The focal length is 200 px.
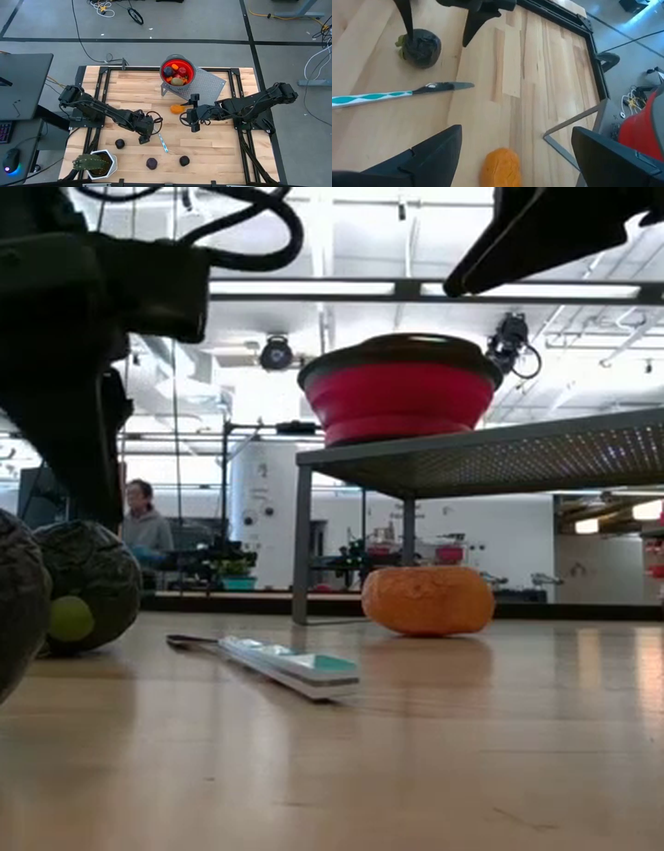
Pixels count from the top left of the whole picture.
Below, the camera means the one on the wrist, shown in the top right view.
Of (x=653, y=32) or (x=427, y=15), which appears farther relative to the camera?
(x=653, y=32)

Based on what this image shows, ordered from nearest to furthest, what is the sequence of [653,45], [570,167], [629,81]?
[570,167] < [629,81] < [653,45]

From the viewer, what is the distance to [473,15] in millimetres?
284

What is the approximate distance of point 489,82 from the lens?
39.3 cm

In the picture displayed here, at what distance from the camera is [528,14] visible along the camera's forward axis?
571 millimetres

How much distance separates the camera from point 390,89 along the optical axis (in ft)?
1.00

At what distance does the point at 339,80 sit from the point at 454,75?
0.17 m

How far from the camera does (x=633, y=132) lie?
0.670 feet

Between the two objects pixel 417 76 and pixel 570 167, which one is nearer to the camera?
pixel 417 76

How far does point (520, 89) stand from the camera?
42.1 cm

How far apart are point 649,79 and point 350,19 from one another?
3.35 m

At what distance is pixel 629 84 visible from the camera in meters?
2.45

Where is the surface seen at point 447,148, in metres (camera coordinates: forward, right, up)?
(0.084, -0.021, -0.023)

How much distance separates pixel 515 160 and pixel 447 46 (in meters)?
0.25

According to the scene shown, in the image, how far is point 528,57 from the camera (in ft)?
1.58

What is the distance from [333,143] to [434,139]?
23.9 cm

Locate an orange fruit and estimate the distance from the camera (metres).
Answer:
(501, 171), 0.269 metres

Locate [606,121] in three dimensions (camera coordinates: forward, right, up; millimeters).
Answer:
(247, 138, -35)
